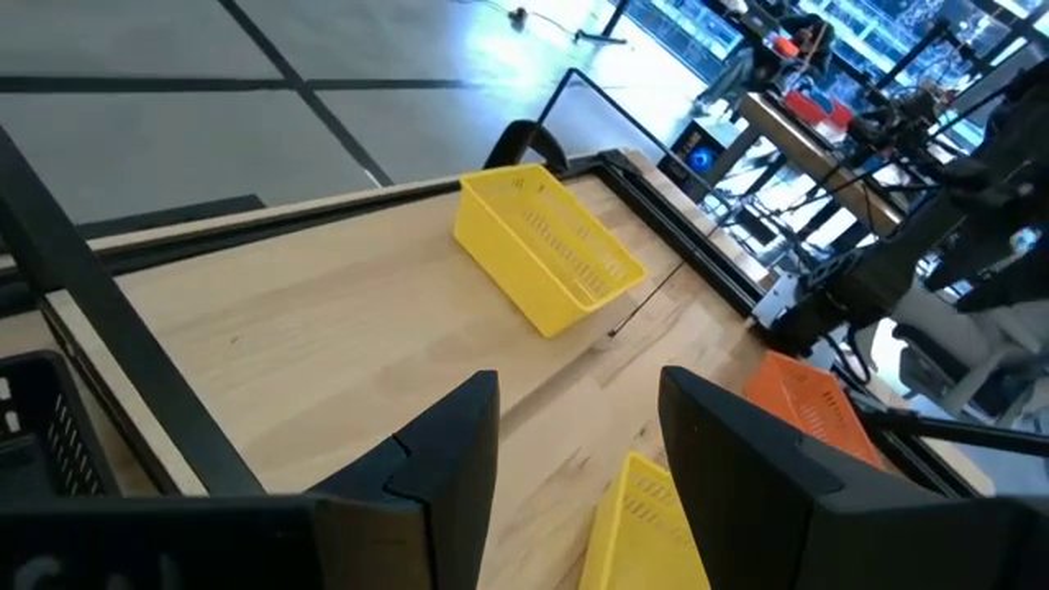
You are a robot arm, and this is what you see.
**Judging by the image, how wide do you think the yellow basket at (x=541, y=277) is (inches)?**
6.4 inches

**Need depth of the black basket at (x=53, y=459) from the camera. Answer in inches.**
10.1 inches

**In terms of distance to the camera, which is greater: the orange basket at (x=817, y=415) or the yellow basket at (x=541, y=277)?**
the orange basket

